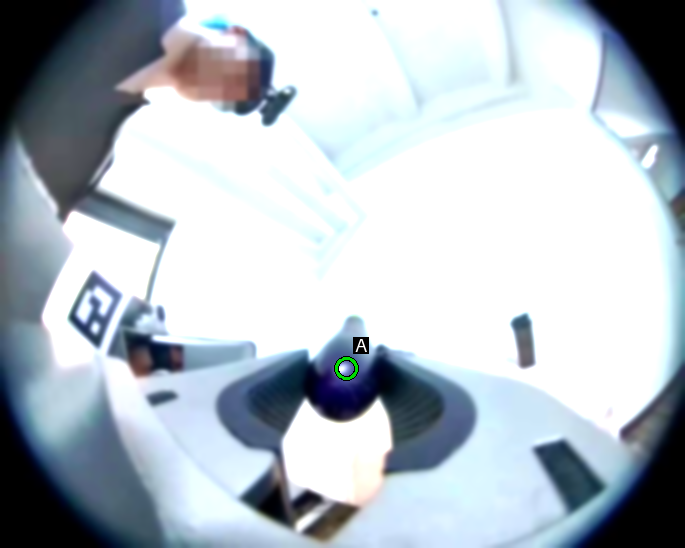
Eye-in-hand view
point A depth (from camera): 8.1 cm
